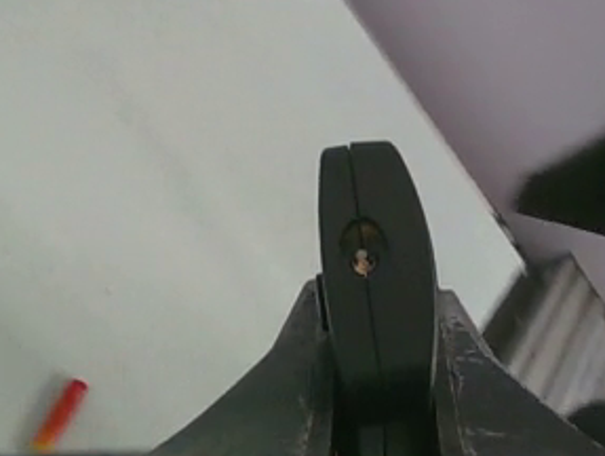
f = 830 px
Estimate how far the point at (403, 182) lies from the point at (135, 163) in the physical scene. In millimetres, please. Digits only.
436
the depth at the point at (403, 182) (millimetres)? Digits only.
109
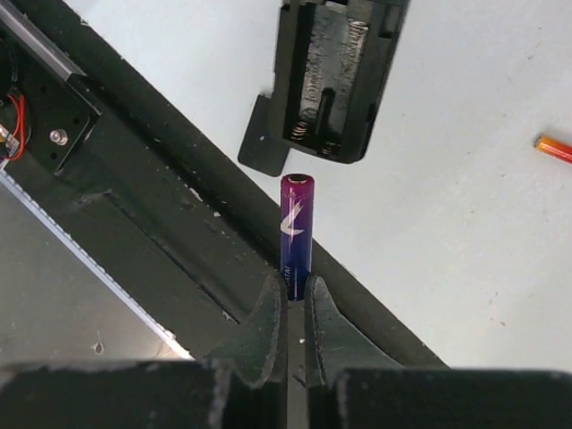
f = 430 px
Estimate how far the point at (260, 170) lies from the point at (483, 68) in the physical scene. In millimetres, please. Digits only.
180
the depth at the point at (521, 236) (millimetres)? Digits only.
308
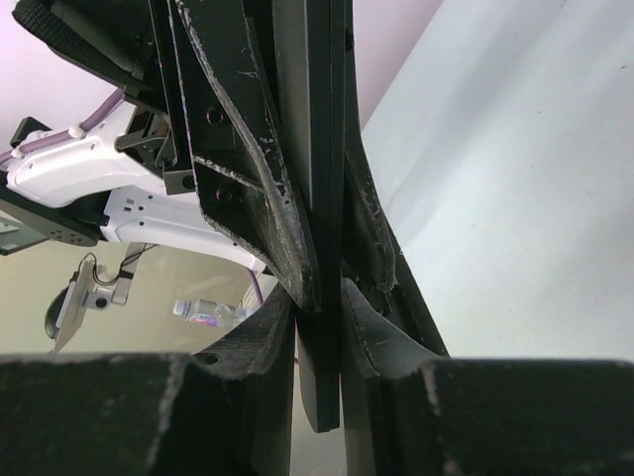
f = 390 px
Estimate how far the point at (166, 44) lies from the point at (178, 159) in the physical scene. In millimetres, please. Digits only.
43
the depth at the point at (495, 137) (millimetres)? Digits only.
410
